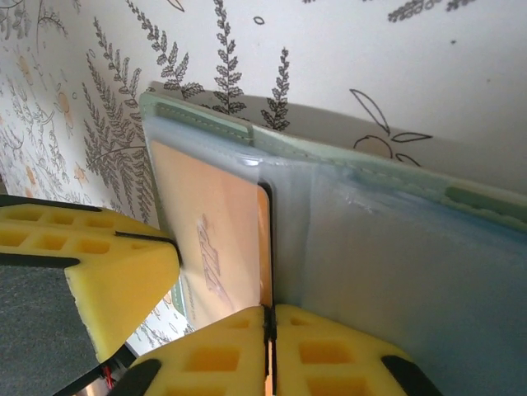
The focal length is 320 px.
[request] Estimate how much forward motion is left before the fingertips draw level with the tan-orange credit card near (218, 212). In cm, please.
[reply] 1.7 cm forward.
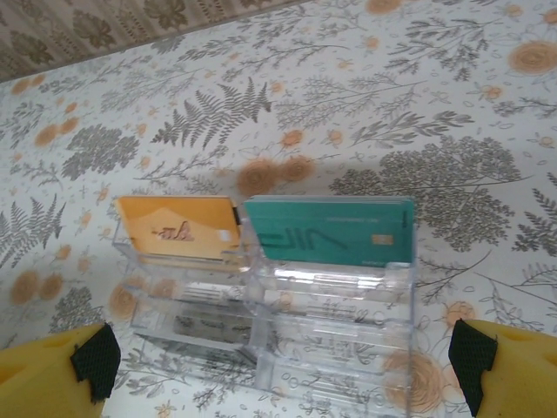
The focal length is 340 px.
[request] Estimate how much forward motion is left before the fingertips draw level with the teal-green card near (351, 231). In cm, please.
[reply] 9.2 cm forward.
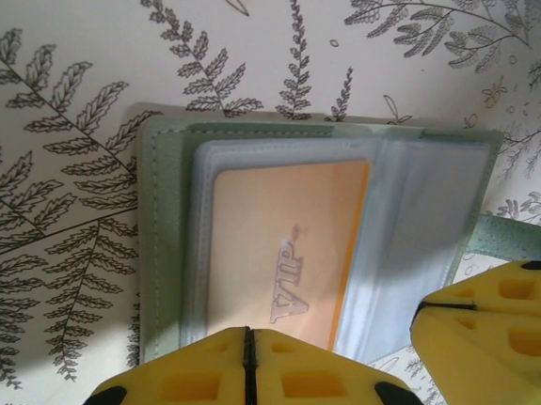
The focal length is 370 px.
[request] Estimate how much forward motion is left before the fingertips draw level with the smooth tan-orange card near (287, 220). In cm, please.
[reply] 2.9 cm forward.
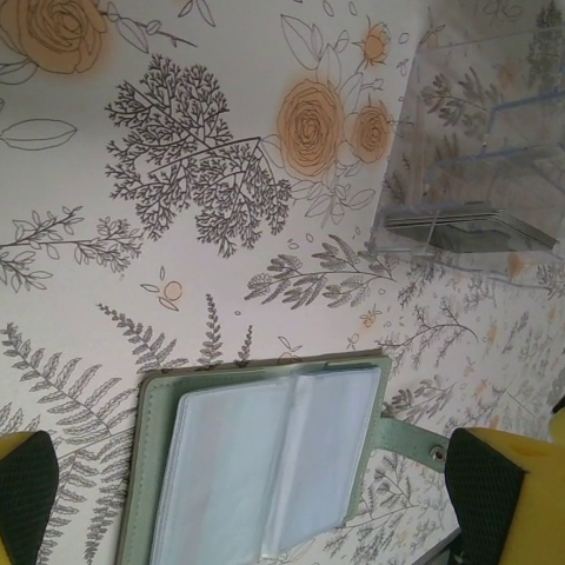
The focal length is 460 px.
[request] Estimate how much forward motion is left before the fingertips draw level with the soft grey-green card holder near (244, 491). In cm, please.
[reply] 7.4 cm forward.
